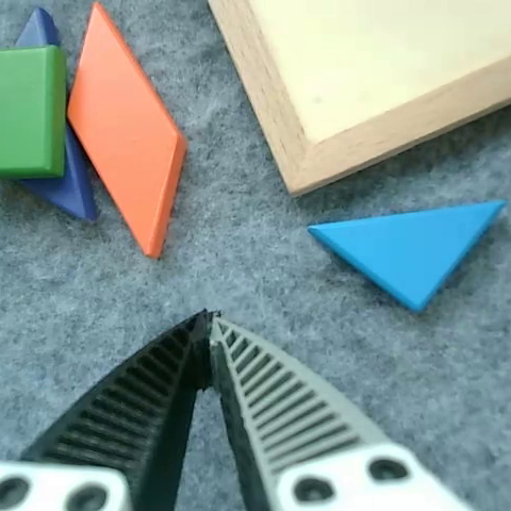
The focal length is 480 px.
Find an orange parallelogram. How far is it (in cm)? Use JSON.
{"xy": [125, 128], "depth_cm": 12.9}
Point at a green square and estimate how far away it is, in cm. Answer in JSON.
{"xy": [0, 112], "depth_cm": 12.8}
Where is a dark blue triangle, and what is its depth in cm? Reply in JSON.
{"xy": [71, 186], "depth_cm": 13.2}
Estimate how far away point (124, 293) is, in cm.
13.5
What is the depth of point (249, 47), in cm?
12.6
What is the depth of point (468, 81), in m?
0.117
